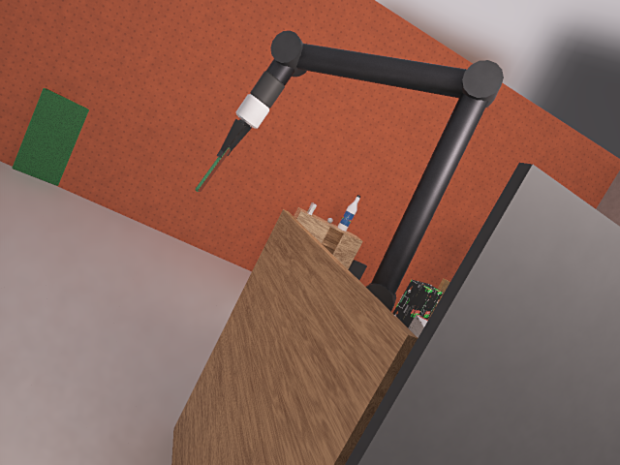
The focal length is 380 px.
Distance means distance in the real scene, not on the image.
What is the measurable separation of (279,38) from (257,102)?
158 mm

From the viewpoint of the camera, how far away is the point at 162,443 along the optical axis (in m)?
1.24

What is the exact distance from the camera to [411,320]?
1.24 metres

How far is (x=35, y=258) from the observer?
6.297 ft

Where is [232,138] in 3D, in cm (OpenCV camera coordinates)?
(-18.9, -23.1, 93.2)

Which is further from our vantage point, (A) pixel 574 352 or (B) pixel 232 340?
(B) pixel 232 340

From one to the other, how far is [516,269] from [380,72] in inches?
22.43

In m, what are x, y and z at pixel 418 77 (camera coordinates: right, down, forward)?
(0.240, -0.342, 0.837)

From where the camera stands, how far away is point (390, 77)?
86.2 cm

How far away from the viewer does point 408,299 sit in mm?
1248

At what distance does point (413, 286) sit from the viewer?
4.093 feet

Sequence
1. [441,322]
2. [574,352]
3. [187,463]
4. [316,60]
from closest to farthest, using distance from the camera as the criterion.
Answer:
[441,322] → [574,352] → [316,60] → [187,463]

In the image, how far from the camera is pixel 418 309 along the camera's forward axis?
1.25m

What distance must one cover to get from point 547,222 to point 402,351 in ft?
0.81

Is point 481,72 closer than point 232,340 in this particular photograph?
Yes

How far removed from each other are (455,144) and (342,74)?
0.32m

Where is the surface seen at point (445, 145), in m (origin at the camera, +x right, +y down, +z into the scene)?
(0.291, -0.187, 0.819)

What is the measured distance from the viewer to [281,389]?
2.490ft

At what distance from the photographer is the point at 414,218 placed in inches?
32.84

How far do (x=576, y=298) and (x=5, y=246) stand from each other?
2.32 meters

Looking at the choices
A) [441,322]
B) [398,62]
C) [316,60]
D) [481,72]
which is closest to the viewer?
[441,322]

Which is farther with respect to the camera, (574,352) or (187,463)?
(187,463)

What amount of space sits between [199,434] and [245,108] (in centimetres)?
90.2
